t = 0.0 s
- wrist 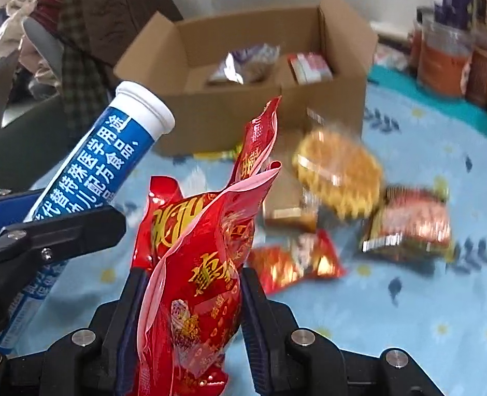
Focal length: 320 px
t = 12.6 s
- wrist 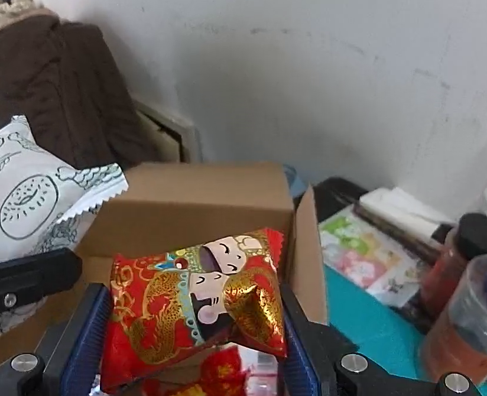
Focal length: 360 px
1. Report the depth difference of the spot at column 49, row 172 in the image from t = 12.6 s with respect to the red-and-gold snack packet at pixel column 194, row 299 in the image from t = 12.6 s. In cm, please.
2.6cm
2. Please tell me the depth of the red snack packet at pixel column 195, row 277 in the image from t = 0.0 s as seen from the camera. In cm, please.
9.8cm
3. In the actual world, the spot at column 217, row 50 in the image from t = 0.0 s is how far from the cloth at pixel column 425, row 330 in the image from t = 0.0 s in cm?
48.4cm
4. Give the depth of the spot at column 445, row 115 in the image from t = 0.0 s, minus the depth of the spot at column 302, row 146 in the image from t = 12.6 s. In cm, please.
-27.1cm
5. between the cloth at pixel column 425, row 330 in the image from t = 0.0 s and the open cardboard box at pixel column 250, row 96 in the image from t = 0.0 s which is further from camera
The open cardboard box
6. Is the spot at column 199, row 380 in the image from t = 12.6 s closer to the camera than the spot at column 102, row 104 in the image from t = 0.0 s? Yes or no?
Yes
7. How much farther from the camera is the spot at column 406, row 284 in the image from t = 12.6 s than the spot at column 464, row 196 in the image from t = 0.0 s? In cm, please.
11.4cm
